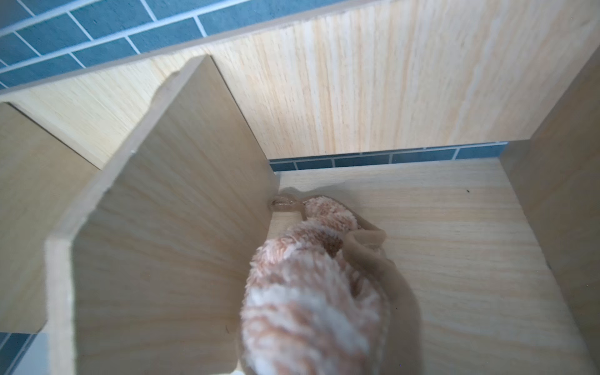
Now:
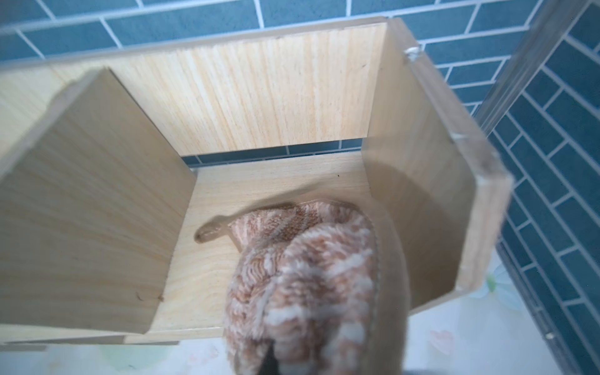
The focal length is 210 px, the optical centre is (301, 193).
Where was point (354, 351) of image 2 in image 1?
moved
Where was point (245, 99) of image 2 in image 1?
[365, 88]
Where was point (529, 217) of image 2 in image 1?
out of view
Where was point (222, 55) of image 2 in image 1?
[354, 25]
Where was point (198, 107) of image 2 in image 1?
[302, 101]
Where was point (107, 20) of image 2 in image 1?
[199, 15]
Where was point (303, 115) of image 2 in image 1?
[441, 108]
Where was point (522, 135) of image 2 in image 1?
out of view
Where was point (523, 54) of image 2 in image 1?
out of view
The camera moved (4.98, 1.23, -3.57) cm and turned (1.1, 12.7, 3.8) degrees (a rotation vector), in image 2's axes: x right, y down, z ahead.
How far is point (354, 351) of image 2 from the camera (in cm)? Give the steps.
Match in image 1: it moved, so can't triangulate
Estimated depth ≈ 6.3 cm
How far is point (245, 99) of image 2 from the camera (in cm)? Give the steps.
Match in image 1: (365, 88)
Lens distortion: small, but non-square pixels can throw off triangulation
Estimated depth ≈ 16.6 cm
